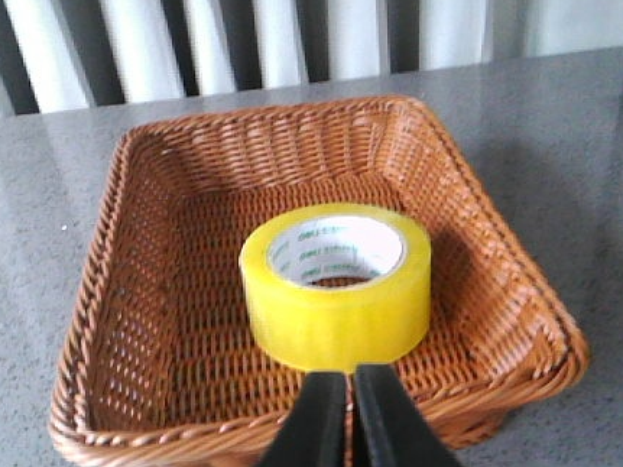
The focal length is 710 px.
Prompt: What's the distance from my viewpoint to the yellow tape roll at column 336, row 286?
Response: 0.460 meters

